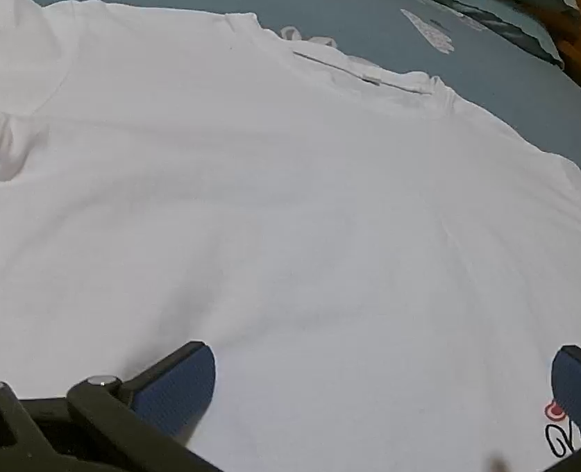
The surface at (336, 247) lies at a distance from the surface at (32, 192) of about 5.0 inches.
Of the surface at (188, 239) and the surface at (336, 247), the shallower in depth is the surface at (188, 239).
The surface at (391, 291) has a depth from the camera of 8.5 inches.
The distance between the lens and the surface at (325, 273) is 8.2 inches.
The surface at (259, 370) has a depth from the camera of 6.4 inches.
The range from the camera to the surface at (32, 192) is 6.8 inches.
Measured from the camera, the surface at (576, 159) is 20.7 inches away.
